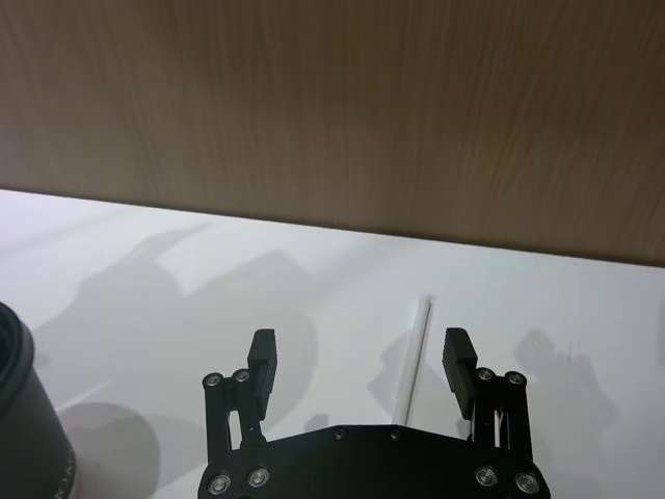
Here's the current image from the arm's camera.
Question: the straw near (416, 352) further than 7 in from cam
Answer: Yes

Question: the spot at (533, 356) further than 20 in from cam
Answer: No

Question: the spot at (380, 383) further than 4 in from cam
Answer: Yes

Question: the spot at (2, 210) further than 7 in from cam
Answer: Yes

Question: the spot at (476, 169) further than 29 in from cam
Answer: No

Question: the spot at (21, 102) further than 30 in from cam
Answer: No

